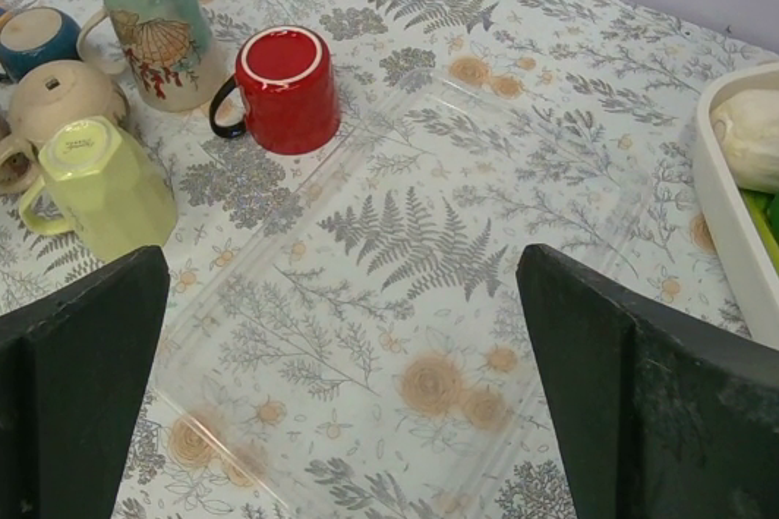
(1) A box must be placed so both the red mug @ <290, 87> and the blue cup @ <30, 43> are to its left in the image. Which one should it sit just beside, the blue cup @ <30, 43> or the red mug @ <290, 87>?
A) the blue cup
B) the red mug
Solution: B) the red mug
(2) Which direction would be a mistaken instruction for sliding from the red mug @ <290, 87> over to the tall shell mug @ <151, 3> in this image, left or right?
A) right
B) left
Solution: A) right
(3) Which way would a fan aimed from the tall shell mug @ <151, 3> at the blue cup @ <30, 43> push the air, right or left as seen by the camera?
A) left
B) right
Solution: A) left
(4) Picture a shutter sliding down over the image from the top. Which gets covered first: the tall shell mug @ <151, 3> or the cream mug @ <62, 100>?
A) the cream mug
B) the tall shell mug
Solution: B) the tall shell mug
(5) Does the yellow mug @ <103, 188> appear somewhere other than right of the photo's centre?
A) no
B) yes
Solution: B) yes
